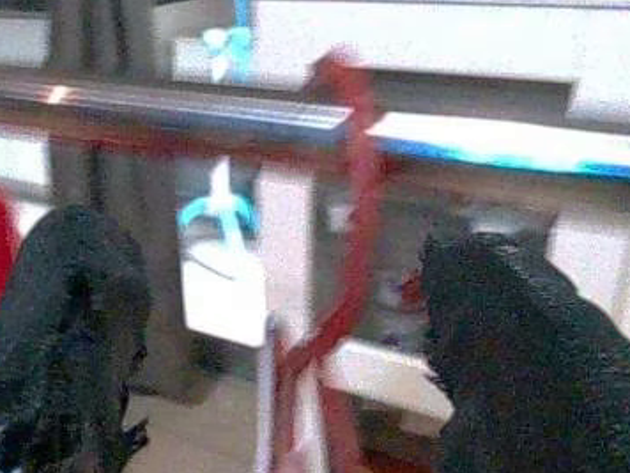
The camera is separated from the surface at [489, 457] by 8 centimeters.
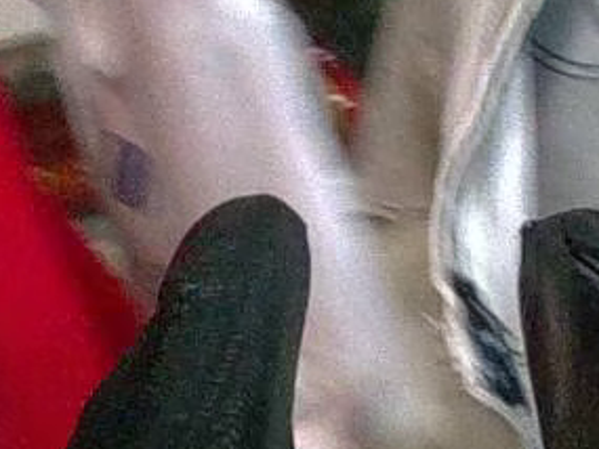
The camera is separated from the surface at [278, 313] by 8 centimeters.
